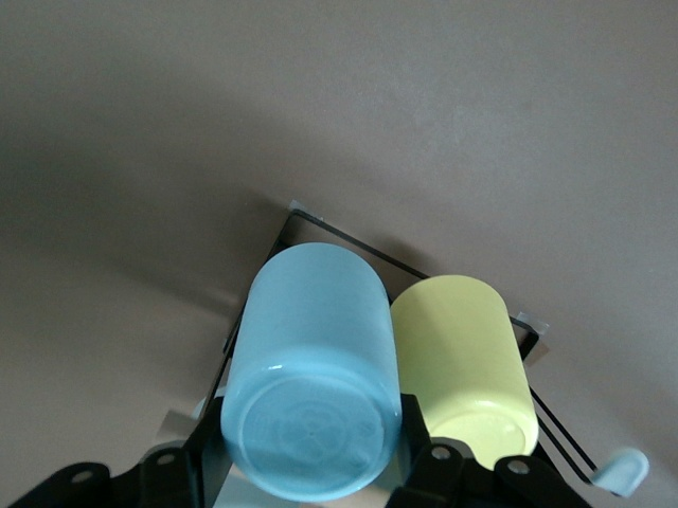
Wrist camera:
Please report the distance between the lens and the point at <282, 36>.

27.0 centimeters

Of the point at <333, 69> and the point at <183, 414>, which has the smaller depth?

The point at <333, 69>

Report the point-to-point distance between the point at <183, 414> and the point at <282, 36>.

31.6 centimeters

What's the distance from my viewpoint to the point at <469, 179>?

30.7 centimeters

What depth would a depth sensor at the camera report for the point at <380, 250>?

32.2 centimeters

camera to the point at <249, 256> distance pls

31.8 centimeters

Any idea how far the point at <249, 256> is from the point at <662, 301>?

34.9 centimeters

